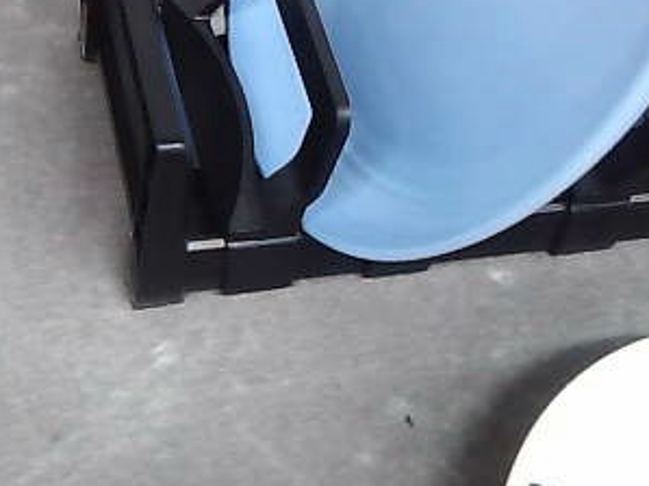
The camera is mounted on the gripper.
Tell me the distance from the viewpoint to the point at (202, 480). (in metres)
About 0.288 m from the camera.
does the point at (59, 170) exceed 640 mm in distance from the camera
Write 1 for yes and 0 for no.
0
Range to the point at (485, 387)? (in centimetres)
Approximately 33.0 cm.
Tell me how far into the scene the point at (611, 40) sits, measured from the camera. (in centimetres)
Roughly 24.4 cm from the viewpoint.
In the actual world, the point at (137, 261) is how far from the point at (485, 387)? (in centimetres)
Roughly 12.2 cm.
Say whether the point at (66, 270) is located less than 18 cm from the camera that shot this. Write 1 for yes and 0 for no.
0
